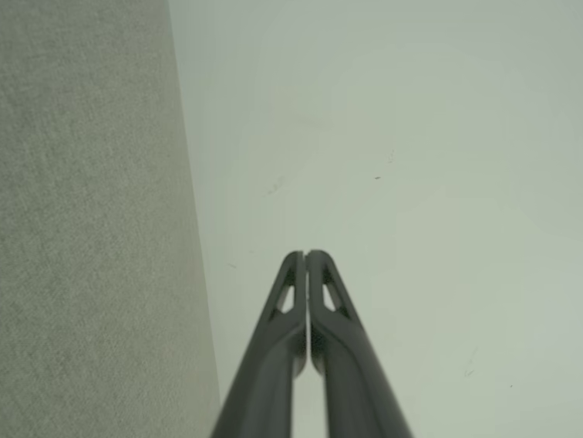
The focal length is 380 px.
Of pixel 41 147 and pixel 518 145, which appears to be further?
pixel 518 145

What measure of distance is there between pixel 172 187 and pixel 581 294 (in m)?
0.748

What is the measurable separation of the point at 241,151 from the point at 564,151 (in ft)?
1.608

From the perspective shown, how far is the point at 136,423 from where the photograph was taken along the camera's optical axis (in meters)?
0.253

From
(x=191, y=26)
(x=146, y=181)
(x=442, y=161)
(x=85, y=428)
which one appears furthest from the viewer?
(x=442, y=161)

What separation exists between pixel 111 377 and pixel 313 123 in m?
0.445

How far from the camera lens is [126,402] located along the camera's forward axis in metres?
0.240

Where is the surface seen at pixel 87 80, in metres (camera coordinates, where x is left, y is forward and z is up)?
(0.109, 0.203, 0.074)

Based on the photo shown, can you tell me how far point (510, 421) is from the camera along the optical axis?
31.78 inches

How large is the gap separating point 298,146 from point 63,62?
0.422 m

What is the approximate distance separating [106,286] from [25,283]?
61 millimetres

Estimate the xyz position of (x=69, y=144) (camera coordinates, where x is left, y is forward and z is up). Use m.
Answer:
(0.110, 0.188, 0.037)

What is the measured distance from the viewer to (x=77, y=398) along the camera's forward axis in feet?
0.630

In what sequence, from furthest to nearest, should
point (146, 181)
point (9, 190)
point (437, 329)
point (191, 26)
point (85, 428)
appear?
1. point (437, 329)
2. point (191, 26)
3. point (146, 181)
4. point (85, 428)
5. point (9, 190)

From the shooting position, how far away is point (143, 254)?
26.5 cm

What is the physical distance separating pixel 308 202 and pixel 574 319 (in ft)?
1.869

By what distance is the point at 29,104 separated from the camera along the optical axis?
16.2 centimetres

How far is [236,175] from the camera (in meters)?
0.608

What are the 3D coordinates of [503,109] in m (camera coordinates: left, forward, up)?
(-0.311, 0.546, 0.161)

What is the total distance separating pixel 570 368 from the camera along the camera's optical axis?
0.762 m

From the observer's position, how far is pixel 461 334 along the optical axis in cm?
71.8

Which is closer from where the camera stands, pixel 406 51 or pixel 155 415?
pixel 155 415
